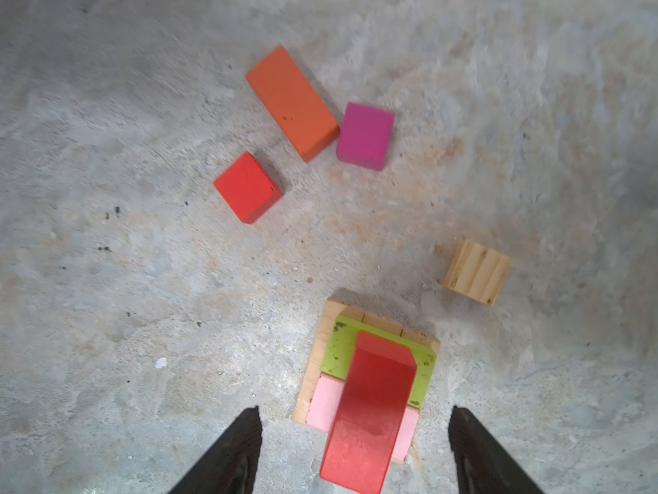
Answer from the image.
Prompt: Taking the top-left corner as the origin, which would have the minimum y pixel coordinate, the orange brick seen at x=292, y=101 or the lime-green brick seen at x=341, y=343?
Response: The orange brick

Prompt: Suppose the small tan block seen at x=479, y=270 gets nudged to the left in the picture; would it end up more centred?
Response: Yes

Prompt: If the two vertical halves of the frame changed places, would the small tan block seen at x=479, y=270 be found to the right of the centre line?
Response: No

